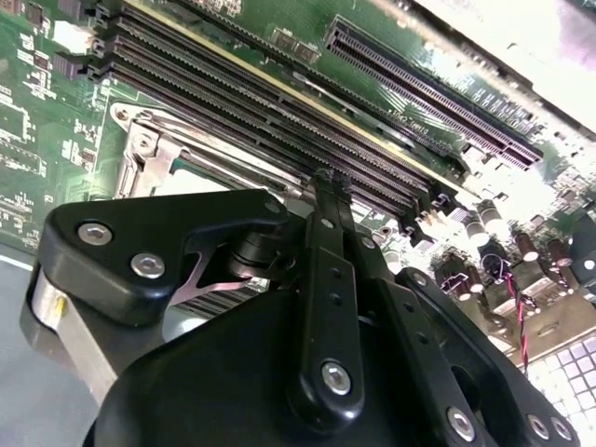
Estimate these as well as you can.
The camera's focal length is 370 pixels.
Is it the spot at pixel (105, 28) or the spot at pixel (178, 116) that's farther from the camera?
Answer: spot at pixel (178, 116)
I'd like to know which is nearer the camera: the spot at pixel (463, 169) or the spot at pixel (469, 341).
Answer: spot at pixel (469, 341)
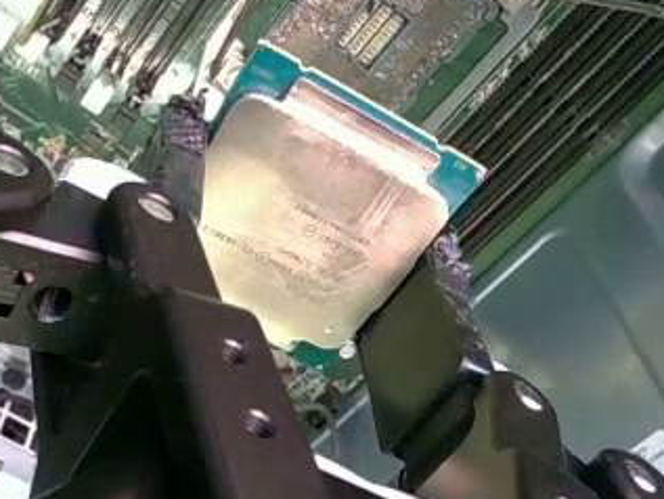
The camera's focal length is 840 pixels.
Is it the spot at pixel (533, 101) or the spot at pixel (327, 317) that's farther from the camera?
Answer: spot at pixel (533, 101)
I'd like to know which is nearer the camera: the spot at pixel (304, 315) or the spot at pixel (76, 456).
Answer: spot at pixel (76, 456)
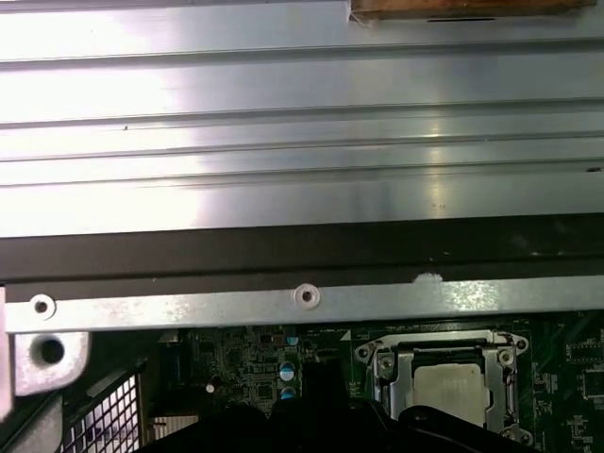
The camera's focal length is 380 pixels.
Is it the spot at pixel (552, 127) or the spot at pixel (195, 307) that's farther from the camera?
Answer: spot at pixel (552, 127)
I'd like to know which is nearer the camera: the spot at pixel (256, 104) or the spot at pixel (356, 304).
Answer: spot at pixel (356, 304)
